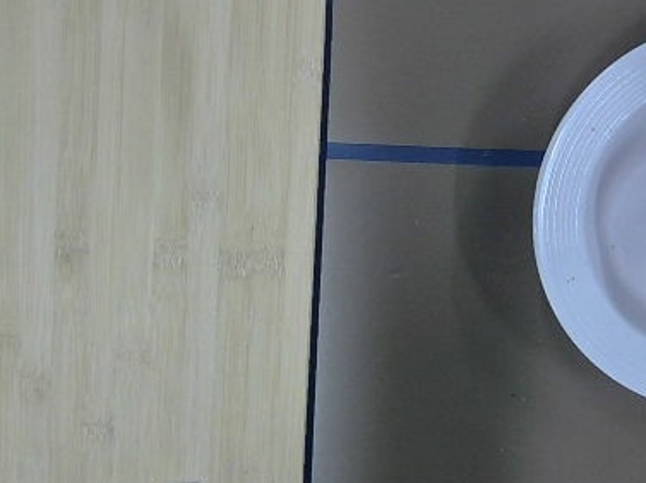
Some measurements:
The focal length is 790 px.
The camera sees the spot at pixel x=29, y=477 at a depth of 49.1 centimeters.
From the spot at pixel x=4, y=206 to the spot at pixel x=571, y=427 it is 36.4 centimeters.
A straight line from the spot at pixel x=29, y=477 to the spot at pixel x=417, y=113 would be 31.7 centimeters long.
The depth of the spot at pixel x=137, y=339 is 47.7 centimeters.
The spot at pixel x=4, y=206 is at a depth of 47.0 centimeters.
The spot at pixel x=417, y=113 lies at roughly 46.8 centimeters from the camera.
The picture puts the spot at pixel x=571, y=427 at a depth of 48.8 centimeters.
